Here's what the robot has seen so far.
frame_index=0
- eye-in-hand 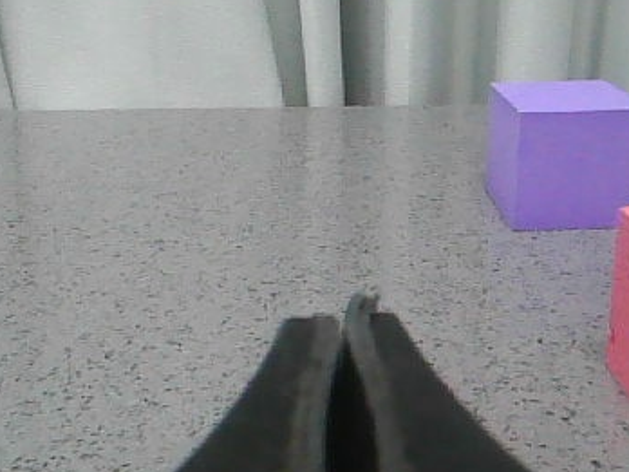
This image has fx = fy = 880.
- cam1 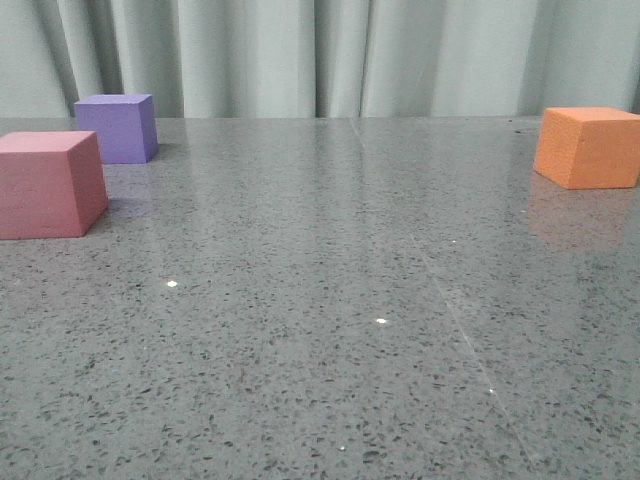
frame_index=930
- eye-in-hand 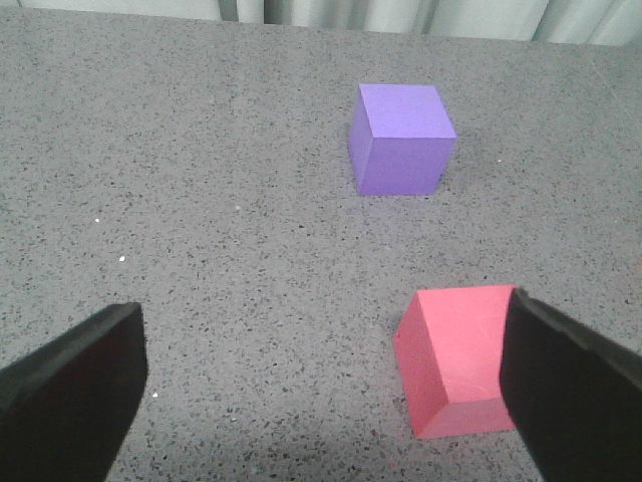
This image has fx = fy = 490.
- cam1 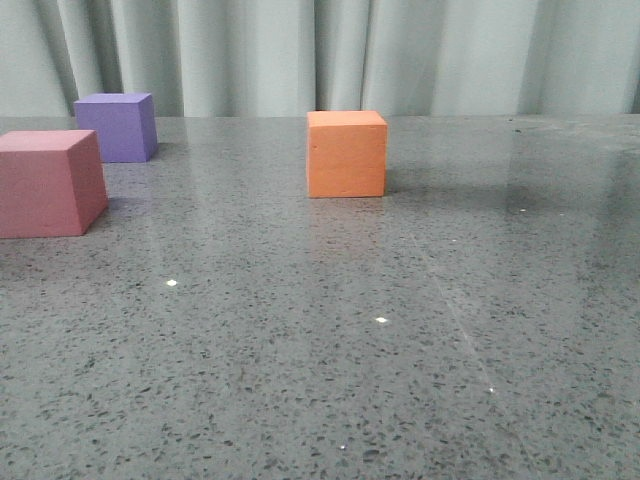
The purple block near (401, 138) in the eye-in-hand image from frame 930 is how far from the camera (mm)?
roughly 340 mm

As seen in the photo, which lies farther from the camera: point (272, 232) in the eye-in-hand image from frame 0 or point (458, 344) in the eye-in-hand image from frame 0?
point (272, 232) in the eye-in-hand image from frame 0

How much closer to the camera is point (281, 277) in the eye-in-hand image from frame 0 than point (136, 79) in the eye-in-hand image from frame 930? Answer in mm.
58 mm

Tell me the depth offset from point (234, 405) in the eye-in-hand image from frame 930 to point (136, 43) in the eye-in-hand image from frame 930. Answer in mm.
roughly 208 mm

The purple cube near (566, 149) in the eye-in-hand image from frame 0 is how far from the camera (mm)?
roughly 410 mm

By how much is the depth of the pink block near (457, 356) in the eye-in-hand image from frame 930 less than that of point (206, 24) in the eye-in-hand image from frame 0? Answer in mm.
392 mm

